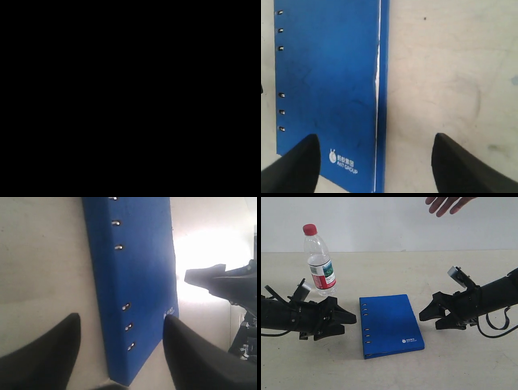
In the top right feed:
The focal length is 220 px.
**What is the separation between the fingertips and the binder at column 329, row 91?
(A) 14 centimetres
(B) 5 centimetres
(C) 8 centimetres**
(C) 8 centimetres

